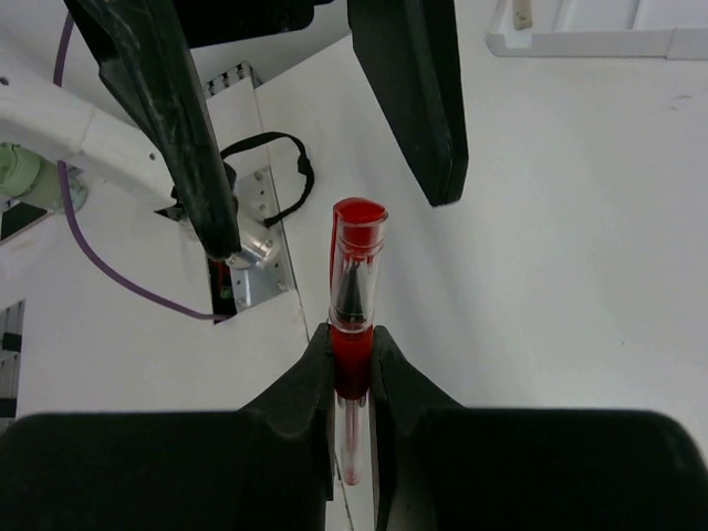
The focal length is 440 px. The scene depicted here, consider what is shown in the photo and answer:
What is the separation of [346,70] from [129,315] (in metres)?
0.491

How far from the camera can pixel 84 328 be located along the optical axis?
67.7 centimetres

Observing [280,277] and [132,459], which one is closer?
[132,459]

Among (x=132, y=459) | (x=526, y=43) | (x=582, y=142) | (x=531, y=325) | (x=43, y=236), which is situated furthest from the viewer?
(x=43, y=236)

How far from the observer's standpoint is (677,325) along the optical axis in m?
0.390

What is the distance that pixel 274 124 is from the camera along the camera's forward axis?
2.189 ft

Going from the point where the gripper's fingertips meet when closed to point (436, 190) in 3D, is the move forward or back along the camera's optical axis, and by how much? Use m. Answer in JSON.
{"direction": "back", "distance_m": 0.064}

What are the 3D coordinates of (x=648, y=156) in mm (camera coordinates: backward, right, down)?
(-447, 298, -119)

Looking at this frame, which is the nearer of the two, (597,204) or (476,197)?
(597,204)

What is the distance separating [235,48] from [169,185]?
0.422m

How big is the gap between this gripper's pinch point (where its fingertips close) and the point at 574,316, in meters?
0.348

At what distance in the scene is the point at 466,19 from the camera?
59.6 centimetres

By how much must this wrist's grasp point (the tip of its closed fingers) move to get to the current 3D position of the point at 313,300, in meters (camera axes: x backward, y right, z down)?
(-0.392, -0.057, 0.015)

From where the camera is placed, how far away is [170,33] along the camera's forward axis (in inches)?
2.76

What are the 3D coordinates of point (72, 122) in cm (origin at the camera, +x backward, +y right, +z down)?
(-36.9, -24.8, -12.7)

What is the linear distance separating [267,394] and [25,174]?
0.796 meters

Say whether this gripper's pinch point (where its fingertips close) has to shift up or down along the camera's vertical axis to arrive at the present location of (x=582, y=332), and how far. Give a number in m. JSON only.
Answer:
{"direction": "down", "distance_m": 0.038}

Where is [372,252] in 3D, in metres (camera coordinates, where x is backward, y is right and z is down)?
(-0.082, 0.002, -0.003)

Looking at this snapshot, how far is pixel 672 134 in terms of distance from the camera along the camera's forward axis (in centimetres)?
44.5

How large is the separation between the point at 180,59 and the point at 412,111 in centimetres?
4.2

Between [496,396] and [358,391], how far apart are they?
1.150ft

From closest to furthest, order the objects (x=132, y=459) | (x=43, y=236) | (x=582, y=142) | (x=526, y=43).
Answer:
(x=132, y=459) → (x=582, y=142) → (x=526, y=43) → (x=43, y=236)

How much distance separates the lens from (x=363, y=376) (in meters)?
0.116

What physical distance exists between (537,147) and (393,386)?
0.479m

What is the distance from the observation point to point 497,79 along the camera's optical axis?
1.790 ft

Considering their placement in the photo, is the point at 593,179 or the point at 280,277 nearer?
the point at 593,179

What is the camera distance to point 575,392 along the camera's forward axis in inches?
15.89
